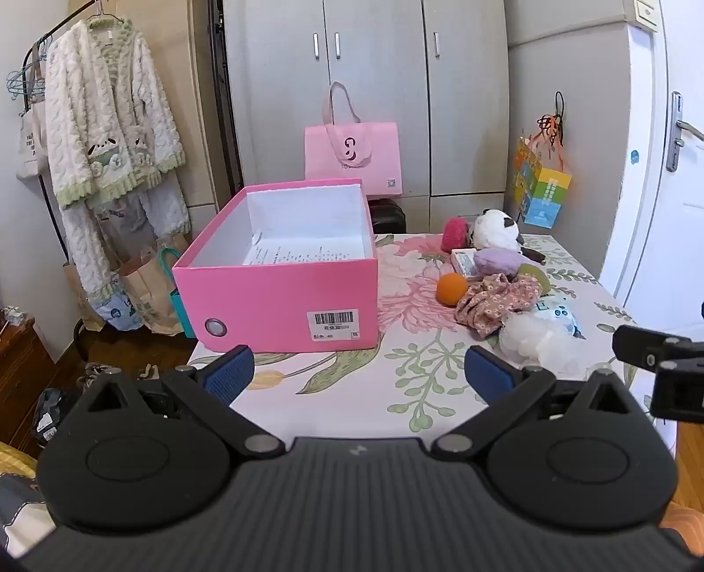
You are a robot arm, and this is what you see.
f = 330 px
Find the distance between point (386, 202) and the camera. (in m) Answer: Its depth is about 1.104m.
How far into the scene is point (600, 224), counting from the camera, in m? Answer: Around 0.688m.
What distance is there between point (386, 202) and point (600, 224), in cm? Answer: roughly 69.6cm
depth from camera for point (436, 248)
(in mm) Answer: The camera is 539mm from point (436, 248).
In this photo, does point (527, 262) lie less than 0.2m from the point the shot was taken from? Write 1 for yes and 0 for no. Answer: 0
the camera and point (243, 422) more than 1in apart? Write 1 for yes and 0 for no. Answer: 1
